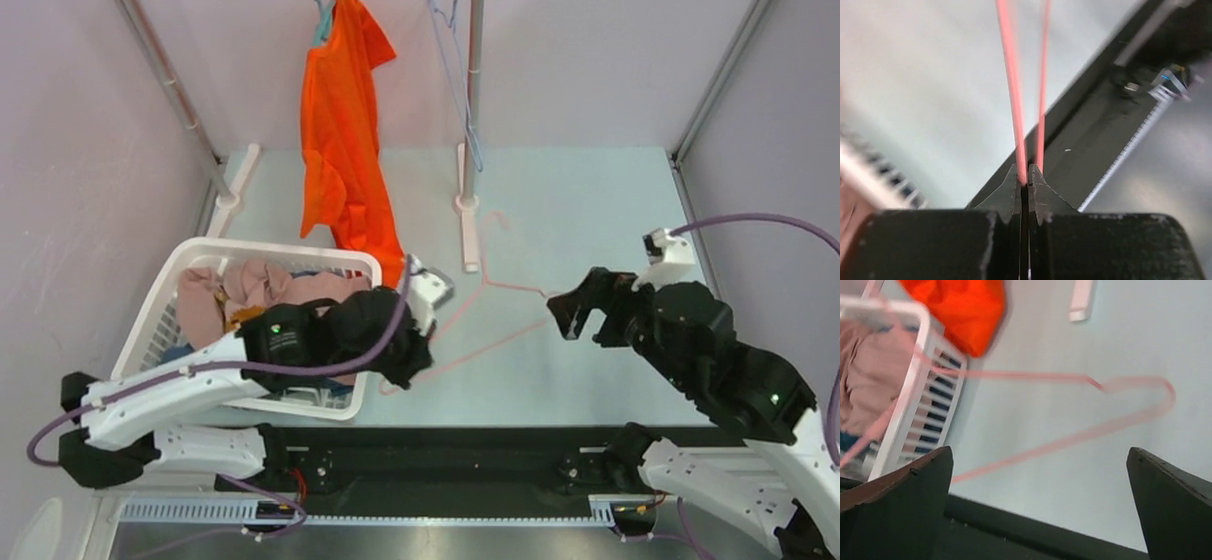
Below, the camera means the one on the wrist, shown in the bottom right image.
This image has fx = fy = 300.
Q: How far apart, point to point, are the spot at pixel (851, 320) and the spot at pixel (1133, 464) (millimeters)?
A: around 598 mm
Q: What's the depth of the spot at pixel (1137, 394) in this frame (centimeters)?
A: around 42.9 cm
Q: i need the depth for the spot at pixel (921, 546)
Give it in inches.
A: around 4.5 in
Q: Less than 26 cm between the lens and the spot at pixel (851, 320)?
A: no
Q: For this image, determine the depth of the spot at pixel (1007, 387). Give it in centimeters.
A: around 53.7 cm
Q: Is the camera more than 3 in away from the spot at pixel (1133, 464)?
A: yes
